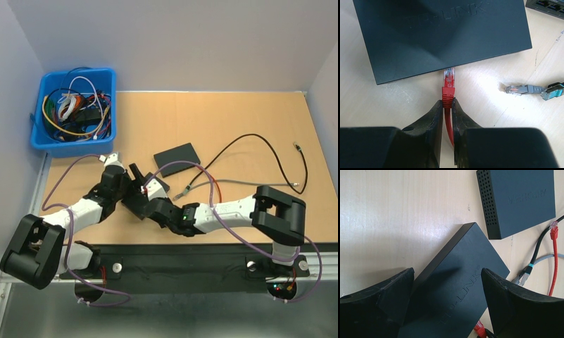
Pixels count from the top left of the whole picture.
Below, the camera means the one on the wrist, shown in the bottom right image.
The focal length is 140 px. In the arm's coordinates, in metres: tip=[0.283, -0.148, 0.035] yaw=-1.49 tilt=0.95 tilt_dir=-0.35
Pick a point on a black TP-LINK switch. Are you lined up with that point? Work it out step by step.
Black TP-LINK switch: pixel (459, 289)
Going straight down, the gripper lands at: (447, 270)
Error right in the image ~ 0.015 m
Error up in the image ~ -0.023 m
Image right, in the arm's axes = (cos(yaw), sin(yaw)) = (cos(-1.49), sin(-1.49)) = (0.081, -0.997)
Image up, in the arm's axes = (-sin(yaw), cos(yaw)) = (0.997, 0.081)
Move = error right * image right + error up * image up = 0.015 * (0.081, -0.997) + (-0.023) * (0.997, 0.081) = (-0.022, -0.017) m
Goal = tip + move = (0.283, -0.148) + (-0.022, -0.017) = (0.261, -0.165) m
Length of the move = sqrt((-0.022)**2 + (-0.017)**2) = 0.028 m
Lined up (within 0.02 m)? 0.028 >= 0.02, so no
